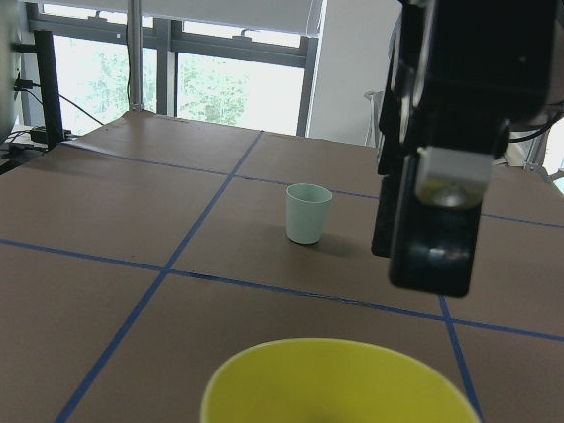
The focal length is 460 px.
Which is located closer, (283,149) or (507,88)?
(507,88)

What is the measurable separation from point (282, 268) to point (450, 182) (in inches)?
23.04

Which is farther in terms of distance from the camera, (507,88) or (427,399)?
(427,399)

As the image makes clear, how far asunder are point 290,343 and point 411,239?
4.33 inches

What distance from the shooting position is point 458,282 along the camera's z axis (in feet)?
0.447

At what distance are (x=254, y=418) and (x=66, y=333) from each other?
0.394 m

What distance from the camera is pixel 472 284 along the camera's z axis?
727 millimetres

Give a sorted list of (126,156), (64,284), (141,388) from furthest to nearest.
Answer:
(126,156) > (64,284) > (141,388)

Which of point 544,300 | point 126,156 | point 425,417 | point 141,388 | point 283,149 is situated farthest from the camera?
point 283,149

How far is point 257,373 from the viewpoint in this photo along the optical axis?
212 mm

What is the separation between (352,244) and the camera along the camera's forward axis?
80.0cm

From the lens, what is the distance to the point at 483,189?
0.401 feet

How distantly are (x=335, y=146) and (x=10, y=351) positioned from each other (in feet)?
3.297

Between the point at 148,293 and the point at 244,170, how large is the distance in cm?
49.8

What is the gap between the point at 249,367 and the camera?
0.694ft

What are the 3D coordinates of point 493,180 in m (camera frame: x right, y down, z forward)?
(0.563, -0.082, 1.216)

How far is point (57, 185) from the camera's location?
862 millimetres

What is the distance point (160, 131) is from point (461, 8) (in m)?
1.197

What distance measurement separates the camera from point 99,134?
3.800 ft

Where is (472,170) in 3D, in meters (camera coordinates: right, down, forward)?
(0.051, -0.011, 0.122)

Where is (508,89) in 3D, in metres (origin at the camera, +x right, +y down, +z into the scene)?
(0.055, -0.030, 0.111)

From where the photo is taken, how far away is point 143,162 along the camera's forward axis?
1017mm

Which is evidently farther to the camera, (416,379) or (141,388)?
(141,388)
